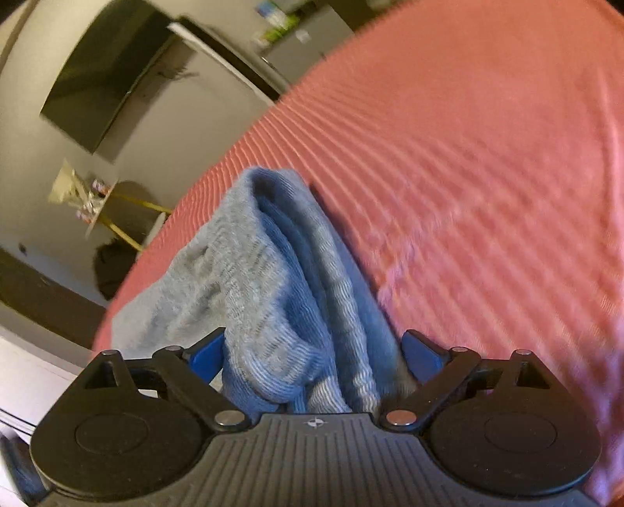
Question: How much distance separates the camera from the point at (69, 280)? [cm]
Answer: Its depth is about 199.0 centimetres.

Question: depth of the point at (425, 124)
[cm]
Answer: Looks like 21.4 centimetres.

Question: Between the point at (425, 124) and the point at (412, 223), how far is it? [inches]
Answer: It's about 4.1 inches.

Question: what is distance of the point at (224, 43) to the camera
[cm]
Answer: I'd estimate 110.6 centimetres.

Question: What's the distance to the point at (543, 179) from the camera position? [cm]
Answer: Maybe 12.9 centimetres.

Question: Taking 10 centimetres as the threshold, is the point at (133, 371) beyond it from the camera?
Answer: No

